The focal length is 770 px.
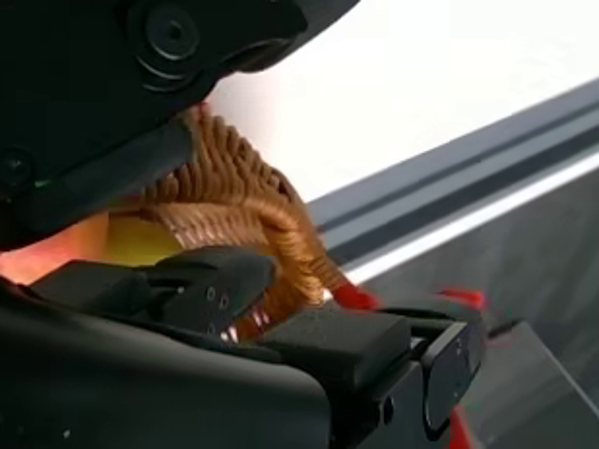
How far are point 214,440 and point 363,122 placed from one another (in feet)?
1.04

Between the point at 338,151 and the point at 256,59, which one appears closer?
the point at 256,59

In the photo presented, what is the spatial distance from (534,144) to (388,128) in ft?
0.49

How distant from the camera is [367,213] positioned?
0.46 metres

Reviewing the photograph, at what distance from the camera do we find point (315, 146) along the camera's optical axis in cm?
37.3

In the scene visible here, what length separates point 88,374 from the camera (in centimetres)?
6.3

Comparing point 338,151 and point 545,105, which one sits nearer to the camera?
point 338,151

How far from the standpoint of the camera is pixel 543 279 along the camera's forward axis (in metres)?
2.69

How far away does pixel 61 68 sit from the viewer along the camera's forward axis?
0.268ft

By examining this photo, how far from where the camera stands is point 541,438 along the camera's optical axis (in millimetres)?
2882

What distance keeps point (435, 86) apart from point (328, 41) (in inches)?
3.37

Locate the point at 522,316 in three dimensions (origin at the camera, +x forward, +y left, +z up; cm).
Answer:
(289.2, -85.0, -34.9)

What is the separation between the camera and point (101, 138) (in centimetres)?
8.6

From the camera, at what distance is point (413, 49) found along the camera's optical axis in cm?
35.2

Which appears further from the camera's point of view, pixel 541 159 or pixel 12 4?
pixel 541 159

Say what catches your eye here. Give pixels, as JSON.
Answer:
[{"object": "apple", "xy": [47, 256]}, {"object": "wicker", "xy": [241, 182]}]

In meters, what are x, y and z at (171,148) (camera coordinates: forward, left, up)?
(0.094, 0.016, 0.009)

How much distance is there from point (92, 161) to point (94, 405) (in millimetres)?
33
